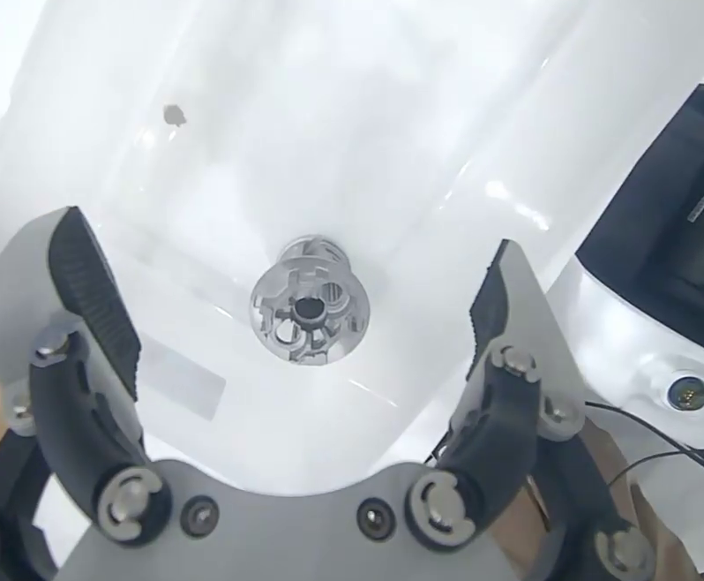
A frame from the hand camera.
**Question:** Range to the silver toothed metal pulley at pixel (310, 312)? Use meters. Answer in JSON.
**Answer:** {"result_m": 0.189}

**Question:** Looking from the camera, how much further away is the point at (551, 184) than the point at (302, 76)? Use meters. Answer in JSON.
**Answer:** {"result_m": 0.036}

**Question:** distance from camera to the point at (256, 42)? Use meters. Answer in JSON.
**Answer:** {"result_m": 0.193}

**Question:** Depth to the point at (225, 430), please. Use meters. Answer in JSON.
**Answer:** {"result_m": 0.291}

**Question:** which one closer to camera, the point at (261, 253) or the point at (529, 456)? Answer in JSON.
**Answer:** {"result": "point at (529, 456)"}

